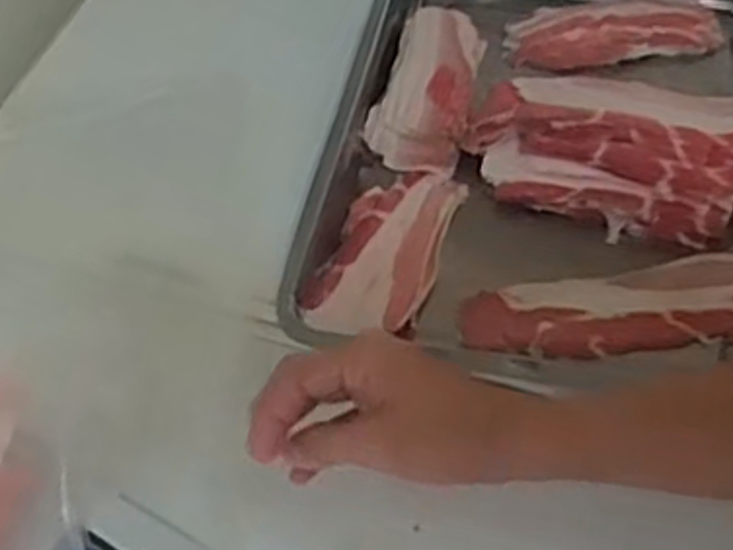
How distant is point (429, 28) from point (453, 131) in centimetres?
8.8

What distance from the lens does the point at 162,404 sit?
740 millimetres

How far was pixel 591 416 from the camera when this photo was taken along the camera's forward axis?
56.4 cm

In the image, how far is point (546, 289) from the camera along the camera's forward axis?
76.6 centimetres

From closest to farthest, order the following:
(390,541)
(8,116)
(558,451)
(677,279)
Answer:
1. (558,451)
2. (390,541)
3. (677,279)
4. (8,116)

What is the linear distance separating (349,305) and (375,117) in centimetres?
16.9

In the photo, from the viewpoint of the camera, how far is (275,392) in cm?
58.5

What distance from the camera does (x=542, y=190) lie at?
31.46 inches

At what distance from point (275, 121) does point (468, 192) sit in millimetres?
216

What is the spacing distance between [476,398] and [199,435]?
22.3 cm

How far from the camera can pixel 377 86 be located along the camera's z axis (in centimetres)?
86.2

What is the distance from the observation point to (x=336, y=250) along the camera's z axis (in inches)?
31.13

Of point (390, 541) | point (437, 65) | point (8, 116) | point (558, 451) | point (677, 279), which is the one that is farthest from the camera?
point (8, 116)

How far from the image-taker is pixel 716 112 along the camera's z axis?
781 mm

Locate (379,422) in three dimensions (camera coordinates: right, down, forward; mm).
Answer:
(6, 74, 571)

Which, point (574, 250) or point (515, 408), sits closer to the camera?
point (515, 408)

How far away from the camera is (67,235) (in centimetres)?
84.1

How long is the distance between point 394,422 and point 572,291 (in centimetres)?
23.9

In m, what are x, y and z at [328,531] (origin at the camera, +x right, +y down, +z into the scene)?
(-0.023, 0.155, 0.685)

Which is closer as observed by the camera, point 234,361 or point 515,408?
point 515,408

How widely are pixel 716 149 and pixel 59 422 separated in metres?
0.471

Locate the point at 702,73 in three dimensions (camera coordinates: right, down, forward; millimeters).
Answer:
(264, -158, 869)

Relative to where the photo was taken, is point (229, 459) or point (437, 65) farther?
point (437, 65)
